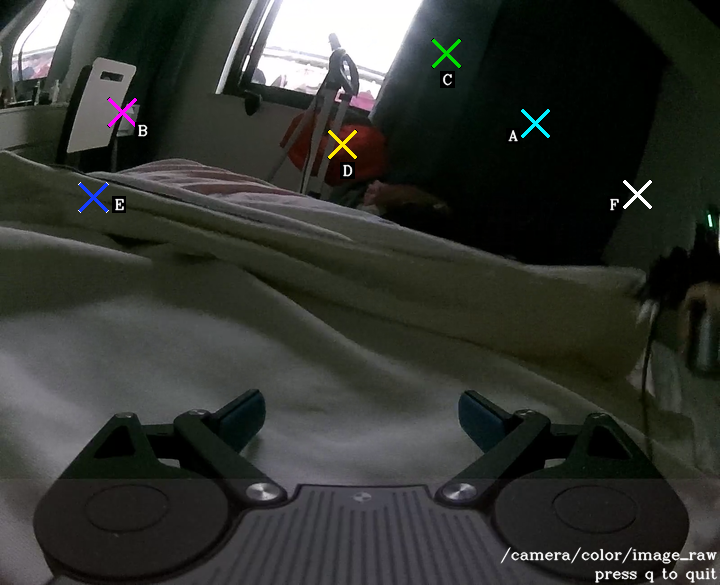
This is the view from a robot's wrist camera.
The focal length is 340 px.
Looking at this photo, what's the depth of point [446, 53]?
around 1145 millimetres
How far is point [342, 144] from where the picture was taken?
around 1134 millimetres
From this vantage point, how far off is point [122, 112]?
around 920 millimetres
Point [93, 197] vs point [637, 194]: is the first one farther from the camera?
no
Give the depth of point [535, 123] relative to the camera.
around 1317 millimetres
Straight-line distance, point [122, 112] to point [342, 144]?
around 954 millimetres
